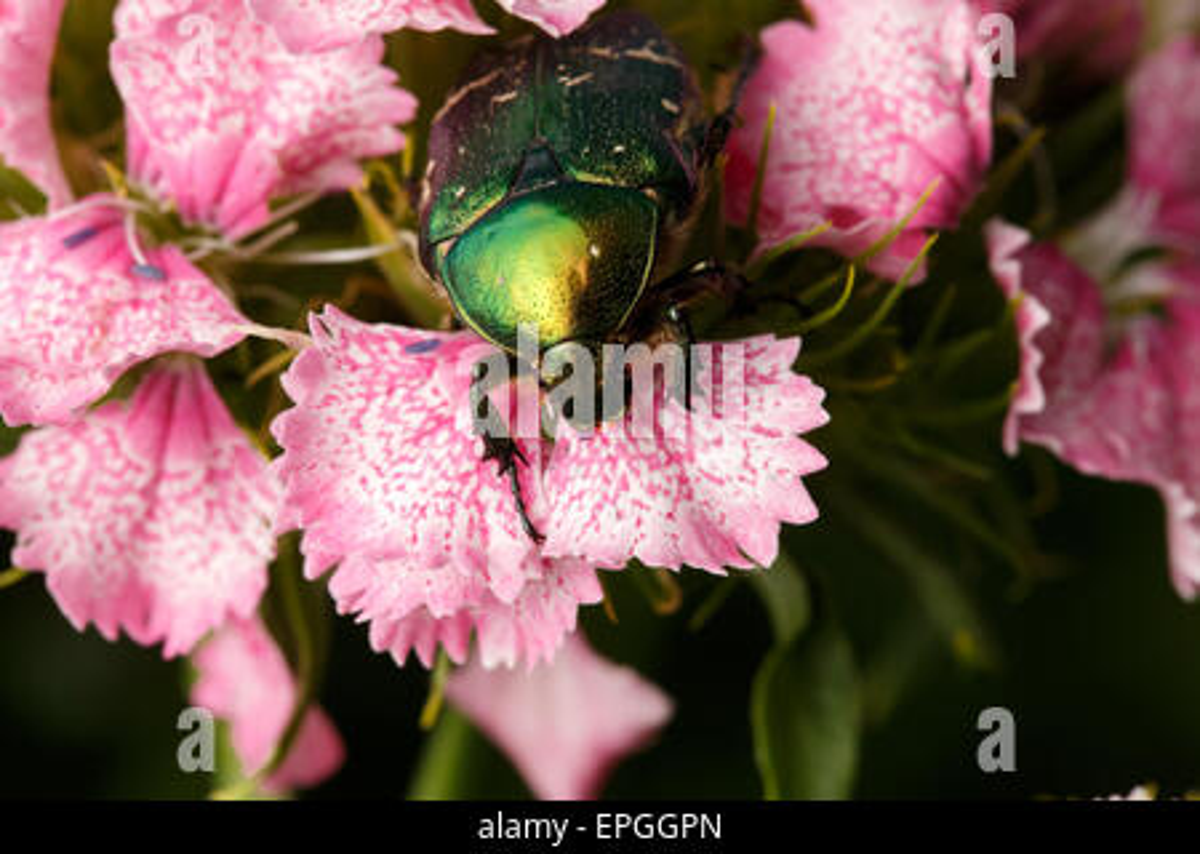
How much jaw opening does the green leaf near (804,700) require? -> 0.5 cm
How much jaw opening does the pink petal with white spots near (409,489) require? -> 1.0 cm
What's the 3D distance the pink carnation flower near (462,513) to the pink petal with white spots near (409,489)? -> 0.2 cm
